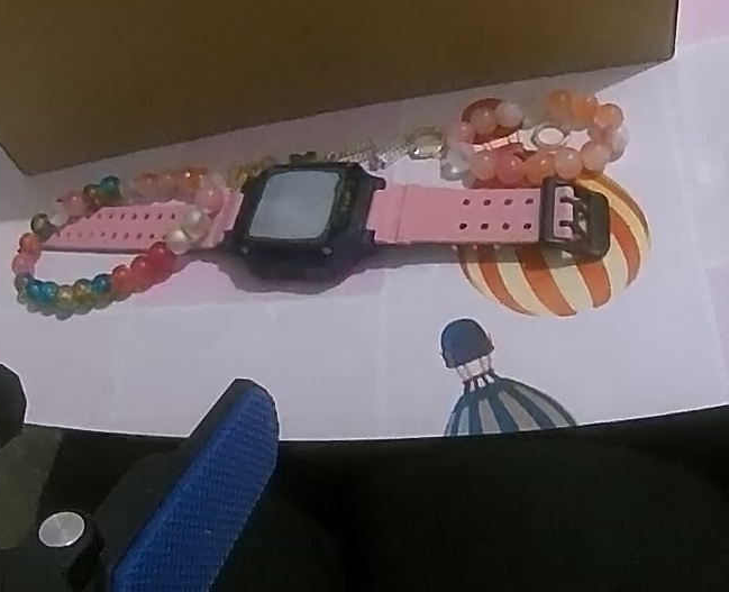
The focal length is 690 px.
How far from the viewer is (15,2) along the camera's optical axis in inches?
8.49

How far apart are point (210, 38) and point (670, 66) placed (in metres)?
0.170

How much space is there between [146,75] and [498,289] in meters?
0.155

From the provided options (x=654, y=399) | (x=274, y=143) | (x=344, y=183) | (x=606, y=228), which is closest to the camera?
(x=654, y=399)

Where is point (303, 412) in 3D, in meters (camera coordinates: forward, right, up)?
(0.207, -0.019, -0.035)

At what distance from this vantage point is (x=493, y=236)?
0.205 meters

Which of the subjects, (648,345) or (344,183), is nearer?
(648,345)

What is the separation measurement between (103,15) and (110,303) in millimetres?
103

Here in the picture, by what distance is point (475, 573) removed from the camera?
18.4 centimetres

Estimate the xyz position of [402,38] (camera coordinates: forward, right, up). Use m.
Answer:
(0.229, 0.011, 0.089)

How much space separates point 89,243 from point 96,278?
0.019 m

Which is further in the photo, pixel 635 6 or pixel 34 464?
pixel 34 464

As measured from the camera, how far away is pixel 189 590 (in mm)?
87

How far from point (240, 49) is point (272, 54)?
0.012 metres

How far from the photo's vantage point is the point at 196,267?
245 millimetres

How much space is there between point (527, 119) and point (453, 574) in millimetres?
155

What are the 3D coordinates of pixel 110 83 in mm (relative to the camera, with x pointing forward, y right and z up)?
(252, -104, 78)

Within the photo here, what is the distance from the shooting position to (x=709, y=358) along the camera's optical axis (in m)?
0.173

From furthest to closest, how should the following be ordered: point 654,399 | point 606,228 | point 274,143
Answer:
point 274,143
point 606,228
point 654,399

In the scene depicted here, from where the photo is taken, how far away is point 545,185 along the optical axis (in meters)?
0.209

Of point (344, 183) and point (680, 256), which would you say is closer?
point (680, 256)

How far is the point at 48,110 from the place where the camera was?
266 millimetres

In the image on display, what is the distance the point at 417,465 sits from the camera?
7.83 inches
